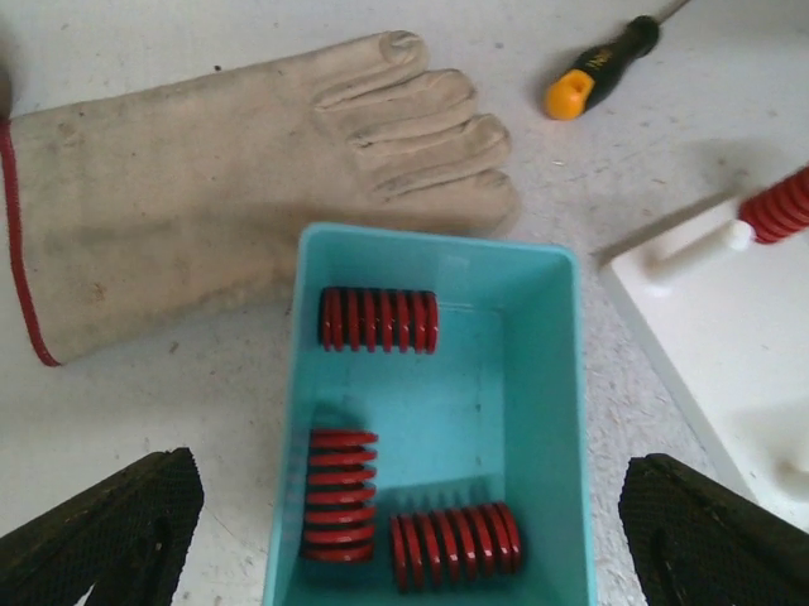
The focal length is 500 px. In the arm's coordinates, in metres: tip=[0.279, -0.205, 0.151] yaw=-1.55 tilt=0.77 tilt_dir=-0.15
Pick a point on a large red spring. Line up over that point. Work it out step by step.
Large red spring: pixel (468, 542)
Where the gripper would land: (374, 474)
Error right in the picture ≈ 0.037 m
Error up in the picture ≈ -0.027 m
Picture right, in the arm's axes = (cos(yaw), sin(yaw)) = (cos(-1.55), sin(-1.55)) = (0.021, -1.000)
Picture up, in the arm's axes = (-sin(yaw), cos(yaw)) = (1.000, 0.021)
Move = error right * picture right + error up * picture up = 0.037 * (0.021, -1.000) + (-0.027) * (1.000, 0.021) = (-0.026, -0.038) m
New position = tip + move = (0.279, -0.205) + (-0.026, -0.038) = (0.253, -0.243) m
Distance to move = sqrt((-0.026)^2 + (-0.038)^2) = 0.046 m
Lined up before moving (within 0.02 m)? 0.046 >= 0.02, so no
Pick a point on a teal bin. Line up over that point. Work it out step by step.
Teal bin: pixel (475, 422)
Where the gripper would land: (374, 474)
Error right in the picture ≈ 0.051 m
Error up in the picture ≈ 0.024 m
Picture right, in the arm's axes = (cos(yaw), sin(yaw)) = (cos(-1.55), sin(-1.55)) = (0.021, -1.000)
Picture up, in the arm's axes = (-sin(yaw), cos(yaw)) = (1.000, 0.021)
Move = error right * picture right + error up * picture up = 0.051 * (0.021, -1.000) + 0.024 * (1.000, 0.021) = (0.025, -0.050) m
New position = tip + move = (0.279, -0.205) + (0.025, -0.050) = (0.304, -0.255) m
Distance to move = sqrt(0.025^2 + (-0.050)^2) = 0.056 m
Lined up before moving (within 0.02 m)? 0.056 >= 0.02, so no
